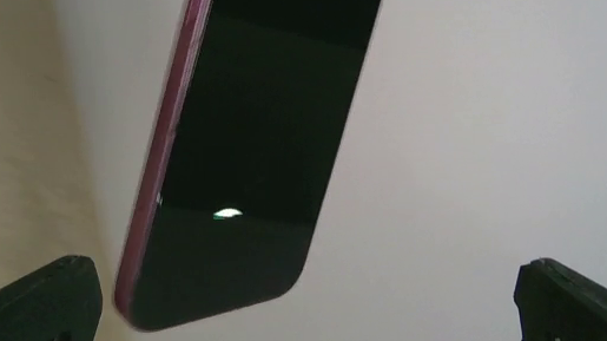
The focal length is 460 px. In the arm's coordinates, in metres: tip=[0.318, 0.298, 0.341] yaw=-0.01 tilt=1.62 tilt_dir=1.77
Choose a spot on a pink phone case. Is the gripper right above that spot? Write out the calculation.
Pink phone case: pixel (142, 227)
Spot straight below the gripper: left of the picture
Gap right in the picture ~ -0.013 m (as if seen from straight overhead; perspective puts the point's pixel right of the landing spot)
Gap up in the picture ~ 0.013 m
Picture right, in the arm's axes = (cos(yaw), sin(yaw)) = (cos(-0.01), sin(-0.01)) = (1.000, -0.010)
Picture up, in the arm's axes = (-sin(yaw), cos(yaw)) = (0.010, 1.000)
Move = gap right * picture right + gap up * picture up = -0.013 * (1.000, -0.010) + 0.013 * (0.010, 1.000) = (-0.013, 0.013) m
Target = tip + move = (0.318, 0.298) + (-0.013, 0.013) = (0.305, 0.311) m
Distance to move = sqrt((-0.013)**2 + 0.013**2) = 0.018 m
Lined up (within 0.02 m)? 0.018 < 0.02, so yes
